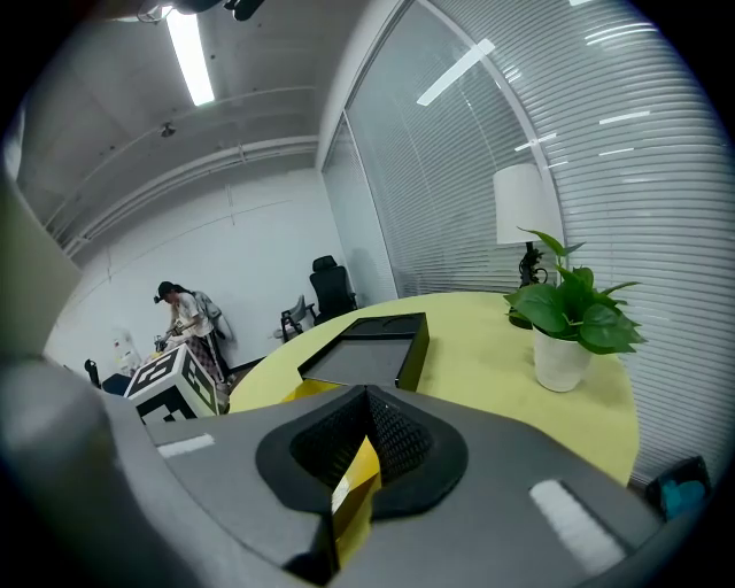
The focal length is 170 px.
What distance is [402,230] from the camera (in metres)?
1.10

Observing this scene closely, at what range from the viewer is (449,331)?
1.498 feet

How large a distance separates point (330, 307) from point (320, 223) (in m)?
1.23

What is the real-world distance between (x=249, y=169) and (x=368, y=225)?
7.129ft

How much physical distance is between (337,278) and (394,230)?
52.07 inches

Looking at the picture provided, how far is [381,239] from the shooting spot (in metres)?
1.35

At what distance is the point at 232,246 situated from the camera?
1969mm

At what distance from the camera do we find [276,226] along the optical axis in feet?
7.09

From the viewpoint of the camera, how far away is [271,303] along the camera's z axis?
2.25 m

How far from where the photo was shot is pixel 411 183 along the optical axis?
87.3 cm

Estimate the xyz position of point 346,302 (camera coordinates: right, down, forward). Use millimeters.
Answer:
(-294, 92, 2369)

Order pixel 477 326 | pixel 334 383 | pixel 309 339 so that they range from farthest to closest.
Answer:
pixel 309 339, pixel 477 326, pixel 334 383

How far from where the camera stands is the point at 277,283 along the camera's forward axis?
225.0 centimetres

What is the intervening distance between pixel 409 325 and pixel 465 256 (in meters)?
0.57

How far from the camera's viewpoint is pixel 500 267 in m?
0.60

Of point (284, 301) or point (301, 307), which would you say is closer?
point (301, 307)

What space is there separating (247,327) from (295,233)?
1.50 meters

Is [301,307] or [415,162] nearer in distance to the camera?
[415,162]

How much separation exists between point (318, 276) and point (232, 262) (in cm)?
122.4

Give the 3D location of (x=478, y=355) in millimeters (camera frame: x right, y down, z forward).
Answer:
(233, 126, 320)

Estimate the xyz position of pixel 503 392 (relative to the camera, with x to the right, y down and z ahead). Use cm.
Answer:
(21.5, 15.2, 21.2)

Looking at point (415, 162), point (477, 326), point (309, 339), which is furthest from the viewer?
point (415, 162)
